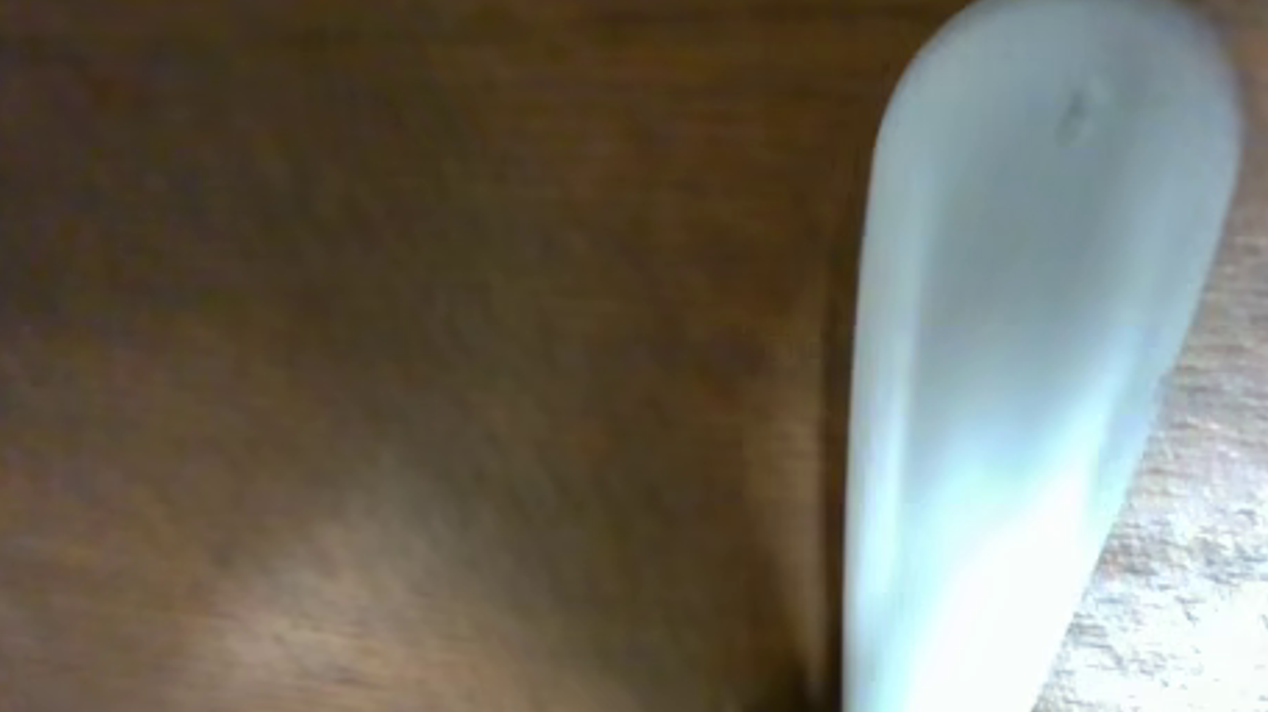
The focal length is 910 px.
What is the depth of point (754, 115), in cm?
6.4
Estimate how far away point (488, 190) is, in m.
0.070
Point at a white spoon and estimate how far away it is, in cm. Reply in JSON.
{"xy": [1060, 137], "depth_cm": 5.9}
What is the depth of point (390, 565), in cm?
9.2
